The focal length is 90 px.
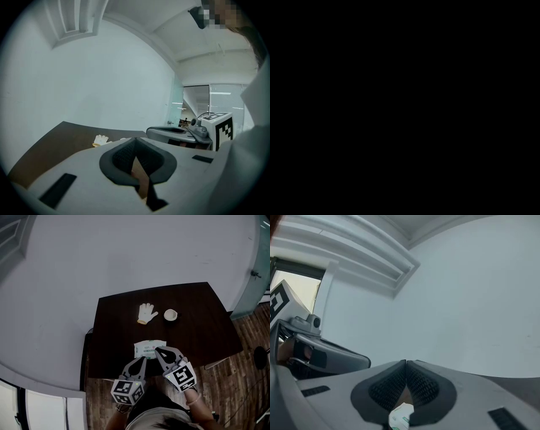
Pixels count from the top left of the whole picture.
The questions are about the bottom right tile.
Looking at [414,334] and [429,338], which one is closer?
[429,338]

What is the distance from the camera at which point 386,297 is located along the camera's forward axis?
1457 millimetres

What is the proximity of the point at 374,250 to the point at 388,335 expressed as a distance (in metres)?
1.316

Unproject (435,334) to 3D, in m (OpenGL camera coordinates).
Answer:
(0.328, -0.128, -0.898)

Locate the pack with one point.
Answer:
[401,419]

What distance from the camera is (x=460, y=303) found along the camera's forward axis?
0.752 meters

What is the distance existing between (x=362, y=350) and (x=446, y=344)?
109.8 cm

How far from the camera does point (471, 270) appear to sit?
67.3cm

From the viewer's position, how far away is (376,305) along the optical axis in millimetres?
1331

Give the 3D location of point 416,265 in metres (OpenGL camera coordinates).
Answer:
(0.187, 0.889, -1.202)

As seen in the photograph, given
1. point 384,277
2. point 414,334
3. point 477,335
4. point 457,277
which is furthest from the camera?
point 384,277

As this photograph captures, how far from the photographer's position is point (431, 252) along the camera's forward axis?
105.4cm

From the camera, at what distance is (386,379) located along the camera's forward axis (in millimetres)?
69

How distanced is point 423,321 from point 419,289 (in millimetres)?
449

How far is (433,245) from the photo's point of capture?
1.033 metres

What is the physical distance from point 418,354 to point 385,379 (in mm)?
1025

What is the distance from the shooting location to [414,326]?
111.4cm

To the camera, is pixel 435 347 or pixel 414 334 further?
pixel 414 334
